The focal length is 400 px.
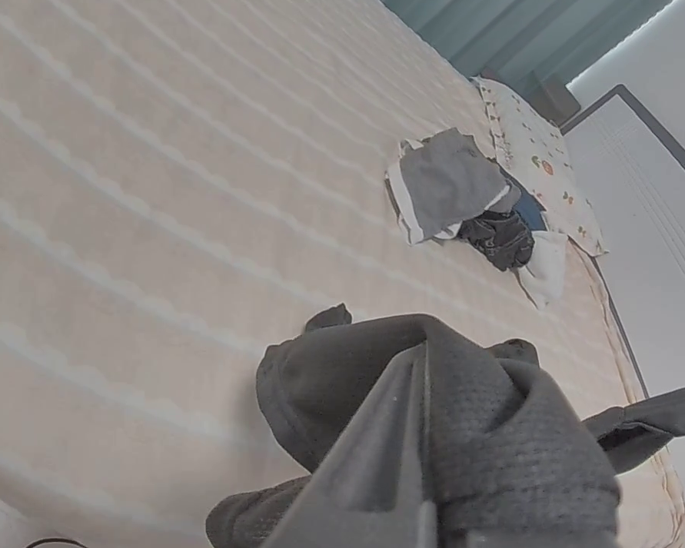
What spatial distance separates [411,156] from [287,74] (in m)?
0.245

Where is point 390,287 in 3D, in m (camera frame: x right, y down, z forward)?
(0.061, 0.018, 0.518)

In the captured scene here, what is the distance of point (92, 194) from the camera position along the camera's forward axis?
327 millimetres

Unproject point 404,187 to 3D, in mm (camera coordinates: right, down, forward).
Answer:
(94, -132, 603)

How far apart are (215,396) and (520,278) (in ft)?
2.013

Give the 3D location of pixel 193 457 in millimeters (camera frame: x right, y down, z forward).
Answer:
(-112, 138, 298)

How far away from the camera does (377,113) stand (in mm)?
717

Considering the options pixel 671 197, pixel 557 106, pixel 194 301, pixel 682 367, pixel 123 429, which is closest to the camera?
pixel 123 429

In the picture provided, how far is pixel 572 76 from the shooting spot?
1531mm

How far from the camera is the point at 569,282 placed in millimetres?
923

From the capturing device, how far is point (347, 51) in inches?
30.52

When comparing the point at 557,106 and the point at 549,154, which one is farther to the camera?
the point at 557,106

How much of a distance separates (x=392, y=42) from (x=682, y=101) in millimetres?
1046

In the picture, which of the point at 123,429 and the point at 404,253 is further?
the point at 404,253

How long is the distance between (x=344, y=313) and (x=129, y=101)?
0.317 metres

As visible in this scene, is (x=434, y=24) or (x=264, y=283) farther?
(x=434, y=24)

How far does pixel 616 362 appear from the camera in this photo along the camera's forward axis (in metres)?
0.860

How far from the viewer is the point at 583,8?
4.152 ft

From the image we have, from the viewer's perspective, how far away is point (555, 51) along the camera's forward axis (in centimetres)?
145.5

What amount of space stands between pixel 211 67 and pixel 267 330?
1.142 feet

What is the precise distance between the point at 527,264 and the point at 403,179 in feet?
1.045

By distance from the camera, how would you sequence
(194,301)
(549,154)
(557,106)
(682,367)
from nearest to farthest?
1. (194,301)
2. (682,367)
3. (549,154)
4. (557,106)

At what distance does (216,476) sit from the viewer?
0.988ft
